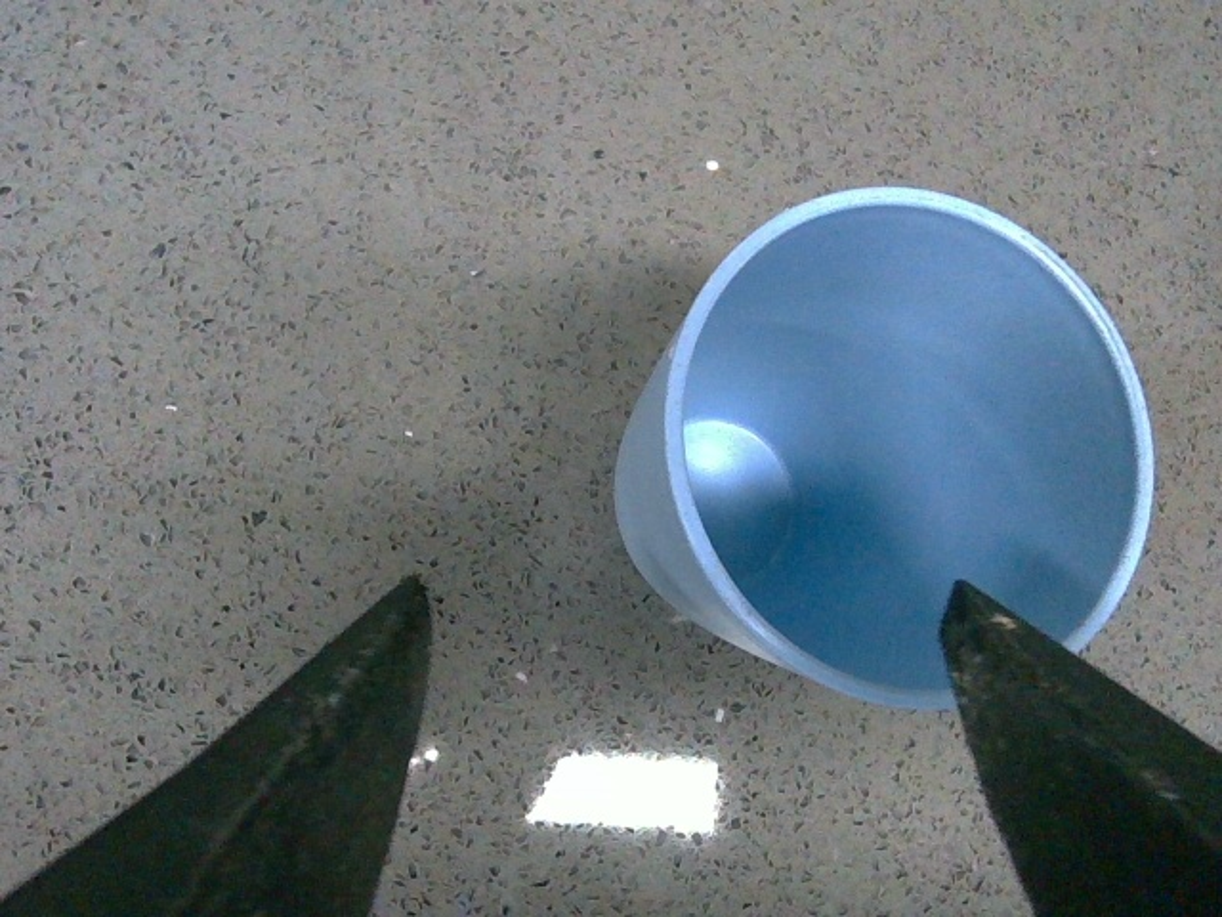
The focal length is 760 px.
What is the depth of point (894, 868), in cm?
20.2
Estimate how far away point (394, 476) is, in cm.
19.7
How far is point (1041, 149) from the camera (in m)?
0.253
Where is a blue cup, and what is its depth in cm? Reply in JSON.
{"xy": [898, 440], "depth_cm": 16.6}
